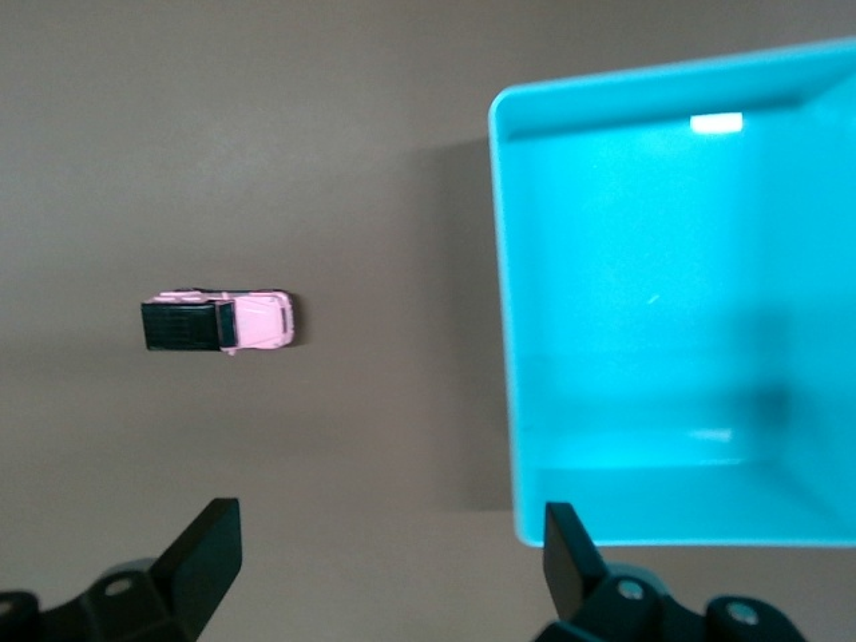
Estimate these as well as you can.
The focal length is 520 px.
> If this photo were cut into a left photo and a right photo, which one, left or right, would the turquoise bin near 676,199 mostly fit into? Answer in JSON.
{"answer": "right"}
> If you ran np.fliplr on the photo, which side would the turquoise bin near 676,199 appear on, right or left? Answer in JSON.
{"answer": "left"}
